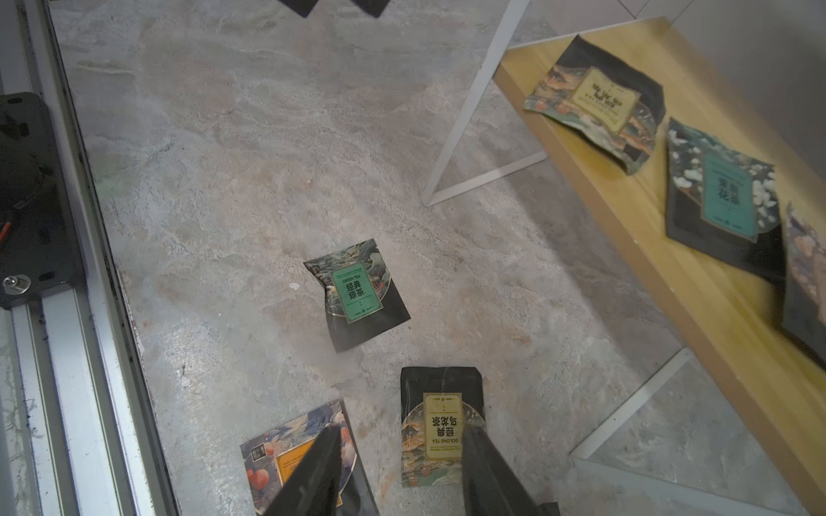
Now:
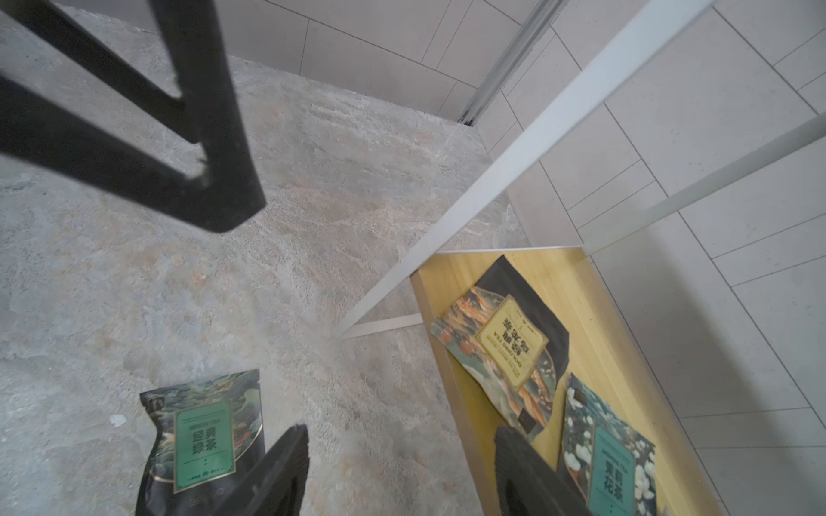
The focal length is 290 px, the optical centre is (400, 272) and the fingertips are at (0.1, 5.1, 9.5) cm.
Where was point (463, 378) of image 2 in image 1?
[564, 134]
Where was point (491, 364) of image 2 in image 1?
[589, 117]
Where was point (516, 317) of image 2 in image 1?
[603, 82]
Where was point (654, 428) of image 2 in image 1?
[773, 159]
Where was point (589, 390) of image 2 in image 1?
[692, 129]
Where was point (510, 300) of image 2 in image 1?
[594, 70]
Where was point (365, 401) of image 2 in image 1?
[465, 249]
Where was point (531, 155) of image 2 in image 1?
out of view
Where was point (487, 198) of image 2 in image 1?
out of view
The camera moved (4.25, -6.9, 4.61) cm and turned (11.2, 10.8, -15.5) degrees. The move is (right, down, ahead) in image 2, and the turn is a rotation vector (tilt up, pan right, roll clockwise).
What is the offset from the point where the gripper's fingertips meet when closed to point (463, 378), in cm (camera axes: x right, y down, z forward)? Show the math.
In image 1: (564, 134)
Lens distortion: small, but non-square pixels can throw off triangulation
Depth ≈ 15.7 cm
Right of the camera ≈ 3.4 cm
Down from the camera ≈ 5.3 cm
Offset = (right, down, depth) - fingertips = (3.4, 5.3, 15.7) - (0.1, 5.1, 9.5) = (3.3, 0.2, 6.2) cm
Between the fingers? no
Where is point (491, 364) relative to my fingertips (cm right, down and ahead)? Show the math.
In image 1: (589, 117)
Lens distortion: small, but non-square pixels can throw off triangulation
Depth ≈ 16.2 cm
Right of the camera ≈ 5.1 cm
Down from the camera ≈ 4.8 cm
Offset = (right, down, depth) - fingertips = (5.1, 4.8, 16.2) - (0.1, 5.1, 9.5) = (5.0, -0.3, 6.7) cm
Between the fingers? no
